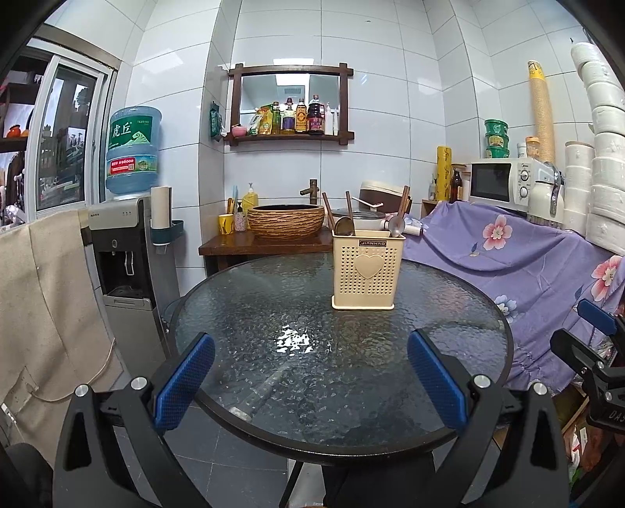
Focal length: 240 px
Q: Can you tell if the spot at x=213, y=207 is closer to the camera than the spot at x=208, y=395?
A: no
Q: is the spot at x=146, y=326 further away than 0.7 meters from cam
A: yes
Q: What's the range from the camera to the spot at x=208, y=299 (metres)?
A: Maybe 0.54 meters.
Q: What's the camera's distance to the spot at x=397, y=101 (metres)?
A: Looks like 1.27 meters.
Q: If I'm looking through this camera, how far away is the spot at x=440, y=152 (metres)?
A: Its depth is about 1.23 meters.
